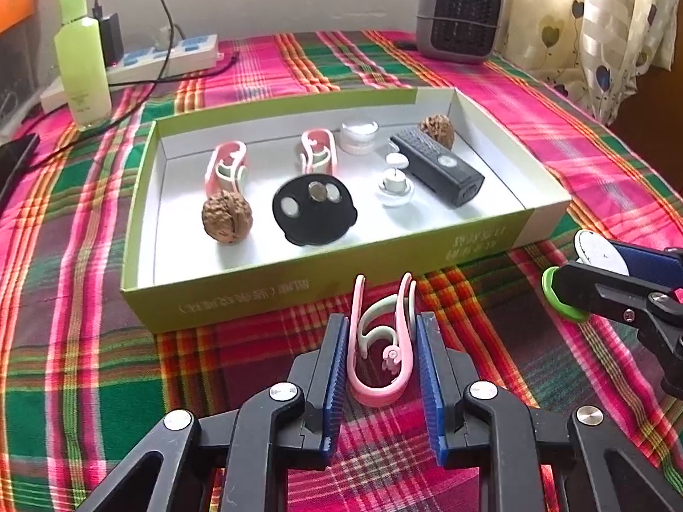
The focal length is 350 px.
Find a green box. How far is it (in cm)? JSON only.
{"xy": [324, 280], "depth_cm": 15.2}
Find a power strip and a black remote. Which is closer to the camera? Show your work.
Power strip: at (153, 61), depth ≈ 31.0 cm
Black remote: at (435, 166), depth ≈ 21.3 cm
Comparison: 21.3 < 31.0
Answer: black remote
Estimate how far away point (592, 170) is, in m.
0.289
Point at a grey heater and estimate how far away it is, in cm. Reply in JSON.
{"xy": [458, 15], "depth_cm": 38.7}
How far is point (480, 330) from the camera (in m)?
0.165
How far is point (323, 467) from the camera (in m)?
0.066
